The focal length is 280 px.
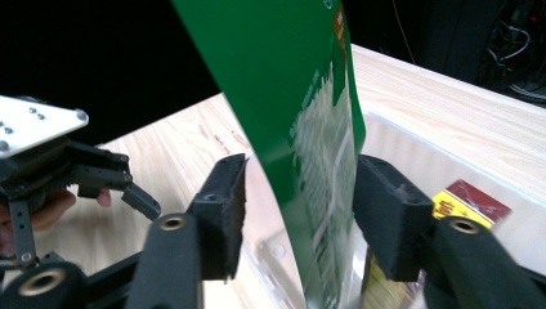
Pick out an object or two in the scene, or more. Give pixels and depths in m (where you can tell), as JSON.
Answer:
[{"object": "tray", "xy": [412, 148], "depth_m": 0.208}, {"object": "packet", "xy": [303, 129]}]

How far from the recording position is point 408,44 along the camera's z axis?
49.73 inches

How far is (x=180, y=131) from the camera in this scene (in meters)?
0.426

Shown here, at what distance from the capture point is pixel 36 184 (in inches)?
8.72

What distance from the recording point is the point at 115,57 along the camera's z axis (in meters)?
0.801

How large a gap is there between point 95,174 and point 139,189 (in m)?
0.040

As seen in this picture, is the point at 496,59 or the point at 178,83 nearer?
the point at 178,83

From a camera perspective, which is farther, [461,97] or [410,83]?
[410,83]

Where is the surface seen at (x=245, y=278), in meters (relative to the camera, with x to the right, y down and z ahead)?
(-0.024, 0.107, 0.241)

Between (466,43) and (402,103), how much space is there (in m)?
0.987

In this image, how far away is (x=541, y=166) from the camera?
276 millimetres

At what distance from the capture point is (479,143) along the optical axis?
31.1 centimetres

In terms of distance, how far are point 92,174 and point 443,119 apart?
39.6cm

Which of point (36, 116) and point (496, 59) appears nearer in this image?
point (36, 116)

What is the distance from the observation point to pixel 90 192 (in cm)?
27.0

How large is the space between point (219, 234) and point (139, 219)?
281 mm

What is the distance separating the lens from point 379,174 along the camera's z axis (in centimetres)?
8.5

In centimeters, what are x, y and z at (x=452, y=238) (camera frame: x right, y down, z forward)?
(4.0, 1.9, 6.1)
